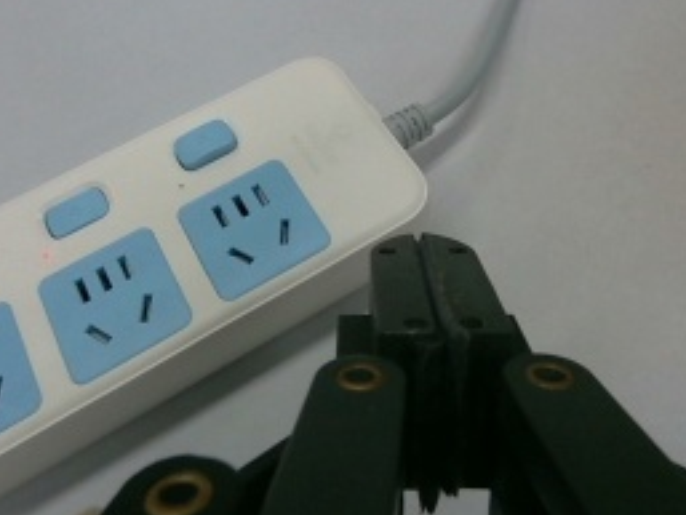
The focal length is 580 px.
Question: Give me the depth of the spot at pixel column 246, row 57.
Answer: 23.3 cm or so.

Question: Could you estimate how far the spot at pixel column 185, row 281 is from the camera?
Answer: Close to 16.2 cm.

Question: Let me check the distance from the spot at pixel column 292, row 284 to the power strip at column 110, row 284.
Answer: It comes to 5.1 cm.

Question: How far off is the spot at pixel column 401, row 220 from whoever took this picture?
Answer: Around 16.7 cm.

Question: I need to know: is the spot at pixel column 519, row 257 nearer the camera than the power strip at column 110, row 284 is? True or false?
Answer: false

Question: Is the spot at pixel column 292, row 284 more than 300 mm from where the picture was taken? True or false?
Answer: false

